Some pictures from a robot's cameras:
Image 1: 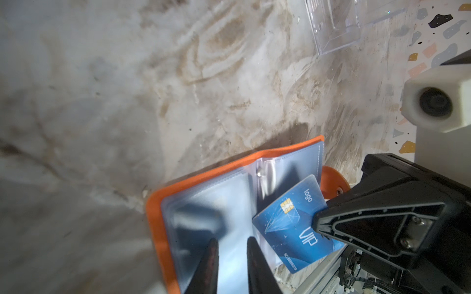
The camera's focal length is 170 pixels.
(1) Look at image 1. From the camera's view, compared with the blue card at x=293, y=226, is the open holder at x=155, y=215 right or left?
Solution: left
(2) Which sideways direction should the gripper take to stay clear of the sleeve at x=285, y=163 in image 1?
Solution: left
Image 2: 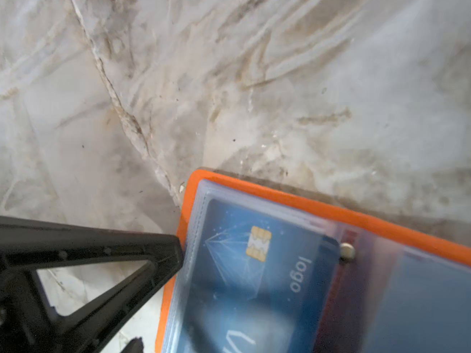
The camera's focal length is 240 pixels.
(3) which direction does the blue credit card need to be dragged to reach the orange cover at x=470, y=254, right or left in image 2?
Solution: right
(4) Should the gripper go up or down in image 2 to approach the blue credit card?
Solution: up
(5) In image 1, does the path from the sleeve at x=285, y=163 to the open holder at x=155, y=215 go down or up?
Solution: down
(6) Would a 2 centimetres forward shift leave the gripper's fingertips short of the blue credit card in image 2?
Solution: no
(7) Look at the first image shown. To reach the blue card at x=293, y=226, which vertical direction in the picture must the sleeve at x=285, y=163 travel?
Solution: down
